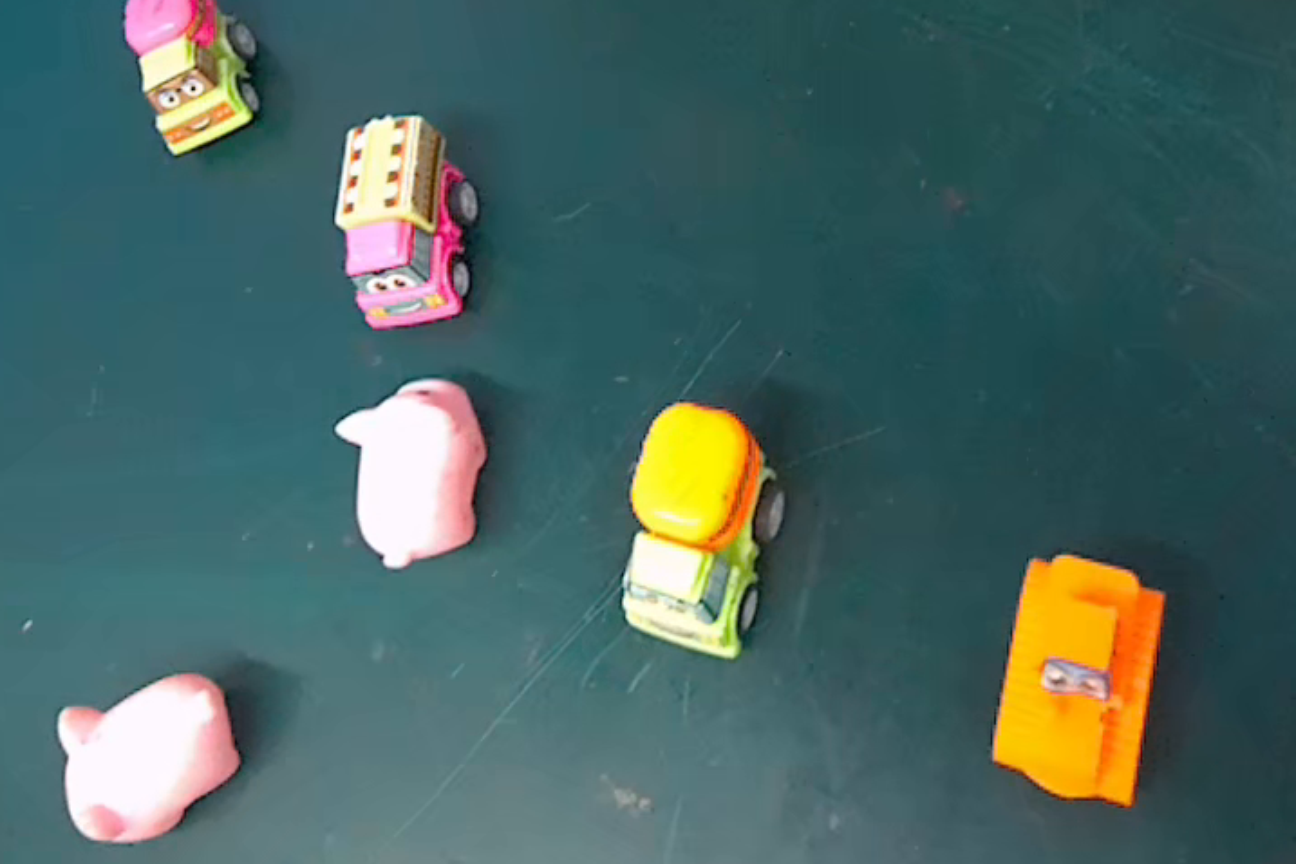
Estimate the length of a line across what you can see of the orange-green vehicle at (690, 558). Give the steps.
Actual size ≈ 5.3 cm
Endpoints: (668, 640), (730, 414)
Size in pixels = √((730 − 668)² + (640 − 414)²) = 234 px
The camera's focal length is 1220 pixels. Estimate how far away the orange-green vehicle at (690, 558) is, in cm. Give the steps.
Distance from the camera = focal length × actual size ÷ size in pixels = 1220 × 5.3 ÷ 234 = 27.6 cm
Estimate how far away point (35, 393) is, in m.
0.391
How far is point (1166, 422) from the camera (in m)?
0.289
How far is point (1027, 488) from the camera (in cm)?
29.3
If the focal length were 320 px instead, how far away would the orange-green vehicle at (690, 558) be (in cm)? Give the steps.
Distance from the camera = focal length × actual size ÷ size in pixels = 320 × 5.3 ÷ 234 = 7.2 cm
